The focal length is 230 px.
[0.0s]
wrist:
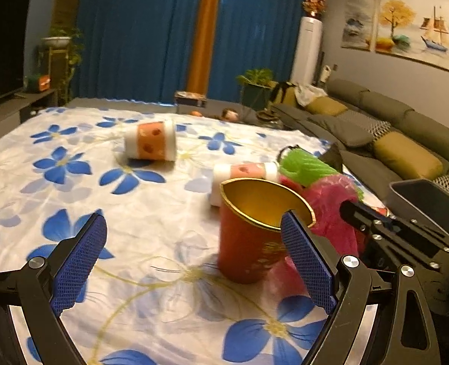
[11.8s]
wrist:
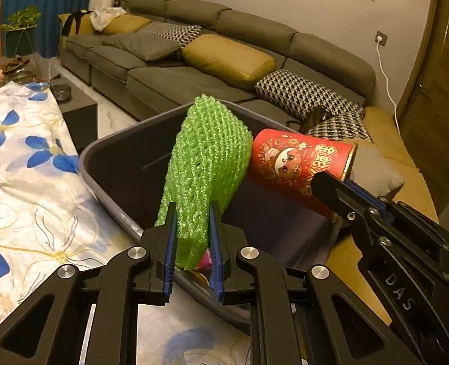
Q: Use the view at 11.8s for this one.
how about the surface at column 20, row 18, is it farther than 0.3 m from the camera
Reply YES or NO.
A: YES
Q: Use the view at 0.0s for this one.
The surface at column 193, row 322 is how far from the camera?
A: Measured from the camera, the surface at column 193, row 322 is 0.16 m away.
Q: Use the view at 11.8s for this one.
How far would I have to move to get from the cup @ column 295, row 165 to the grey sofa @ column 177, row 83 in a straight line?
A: The segment joining the cup @ column 295, row 165 and the grey sofa @ column 177, row 83 has a length of 1.20 m.
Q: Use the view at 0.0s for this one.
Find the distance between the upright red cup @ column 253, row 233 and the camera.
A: Measured from the camera, the upright red cup @ column 253, row 233 is 0.16 m away.
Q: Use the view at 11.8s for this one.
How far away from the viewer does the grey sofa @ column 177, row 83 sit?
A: The camera sees the grey sofa @ column 177, row 83 at a depth of 1.19 m.
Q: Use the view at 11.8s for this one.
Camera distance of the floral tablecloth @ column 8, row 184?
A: The z-distance from the camera to the floral tablecloth @ column 8, row 184 is 0.17 m.
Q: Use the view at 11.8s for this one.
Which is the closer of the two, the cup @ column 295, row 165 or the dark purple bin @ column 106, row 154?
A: Between the cup @ column 295, row 165 and the dark purple bin @ column 106, row 154, the one that comes first in depth is the cup.
